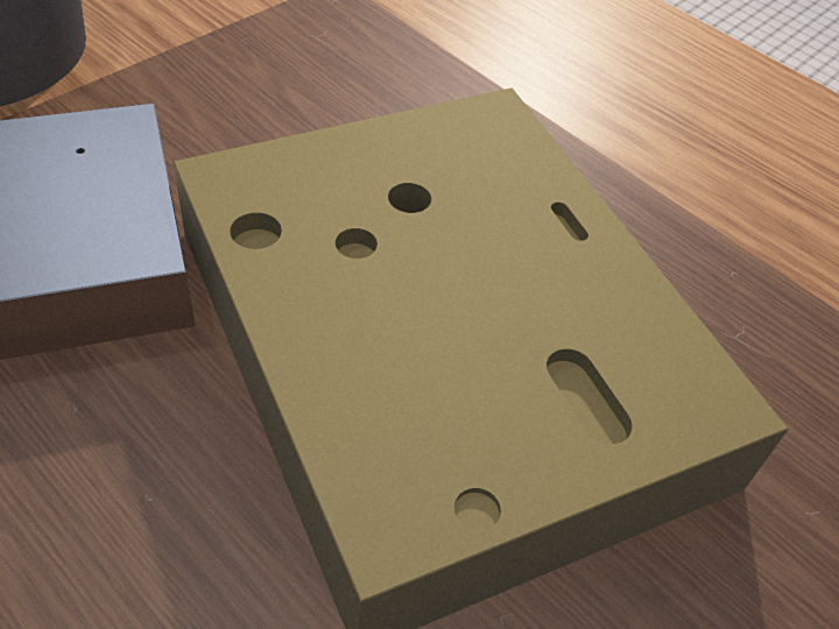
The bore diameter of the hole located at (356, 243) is 2 cm.
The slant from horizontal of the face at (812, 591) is 0°.
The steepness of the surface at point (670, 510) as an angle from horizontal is 90°.
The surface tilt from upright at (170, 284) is 0°.
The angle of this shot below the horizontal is 50°.
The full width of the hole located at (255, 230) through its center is 2 cm.
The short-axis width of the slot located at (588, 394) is 2 cm.
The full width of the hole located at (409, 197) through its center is 2 cm.
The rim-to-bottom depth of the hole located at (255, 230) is 1 cm.
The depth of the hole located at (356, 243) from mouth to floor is 1 cm.
